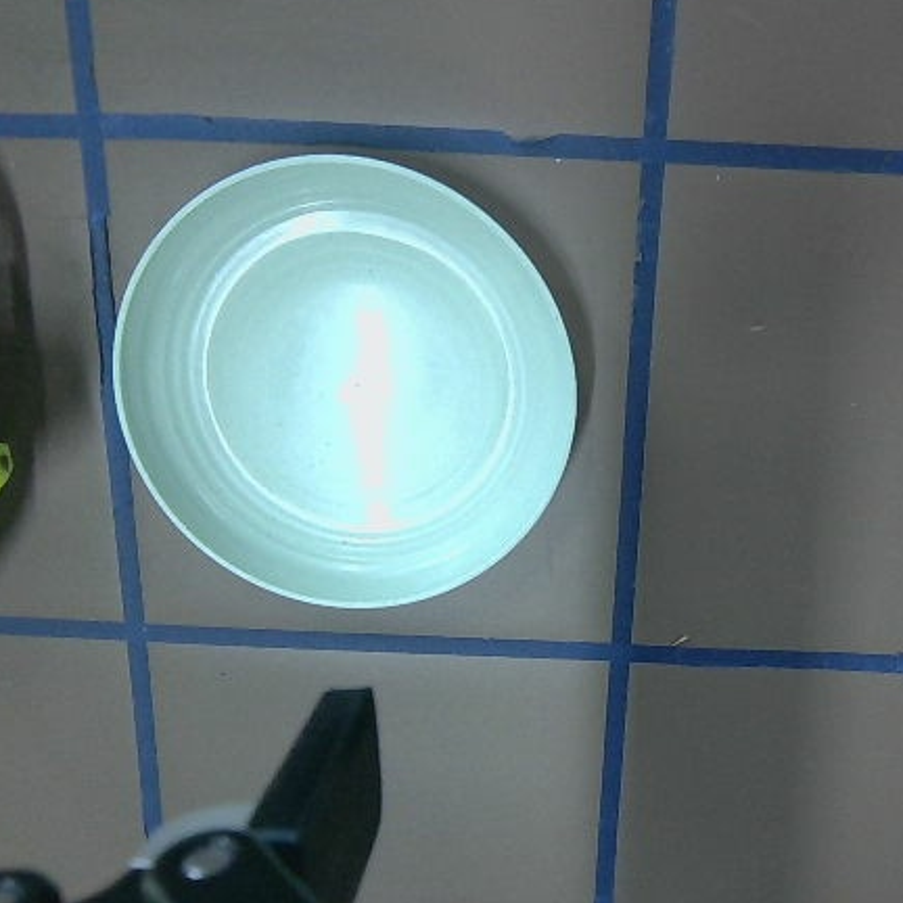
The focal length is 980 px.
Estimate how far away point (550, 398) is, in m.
0.431
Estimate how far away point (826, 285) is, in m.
0.432
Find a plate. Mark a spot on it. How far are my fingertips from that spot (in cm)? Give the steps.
Where the fingertips would meet: at (670, 705), depth ≈ 15.9 cm
Plate: at (343, 364), depth ≈ 43.8 cm
Forward = object depth - fingertip depth = 43.8 - 15.9 = 27.9 cm
Right of the fingertips ≈ -12.6 cm
Down from the fingertips ≈ -8.5 cm
Total distance = √(forward² + right² + down²) = √(27.9² + (-12.6)² + (-8.5)²) = 31.8 cm
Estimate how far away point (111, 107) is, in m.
0.411
